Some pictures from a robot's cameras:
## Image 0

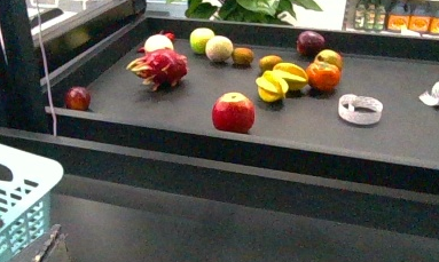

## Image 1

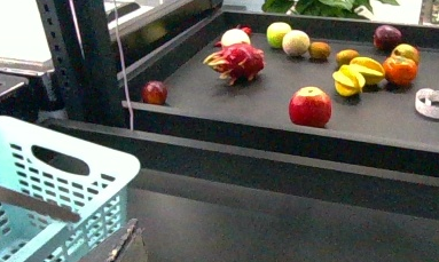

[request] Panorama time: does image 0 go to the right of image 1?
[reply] yes
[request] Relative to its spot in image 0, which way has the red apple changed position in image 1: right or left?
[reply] right
